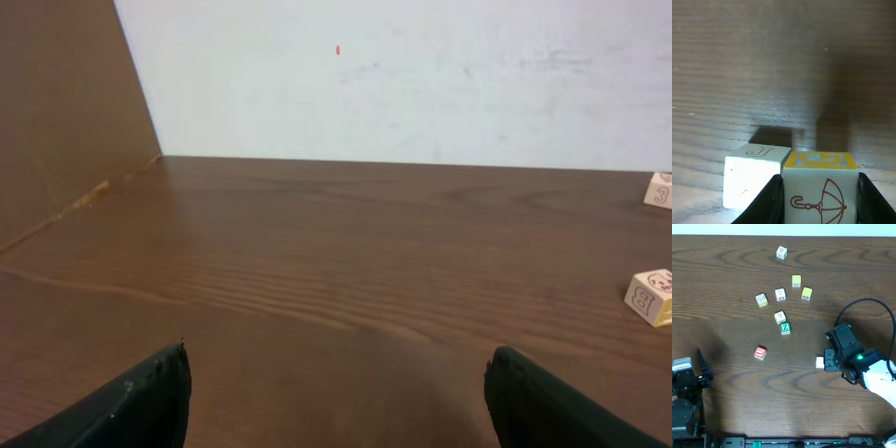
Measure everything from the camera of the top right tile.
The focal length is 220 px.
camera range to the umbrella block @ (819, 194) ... 3.2 in
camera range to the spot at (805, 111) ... 5.4 in
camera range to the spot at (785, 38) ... 5.4 in
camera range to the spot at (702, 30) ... 5.9 in
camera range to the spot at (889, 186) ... 5.1 in
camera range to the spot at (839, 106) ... 5.2 in
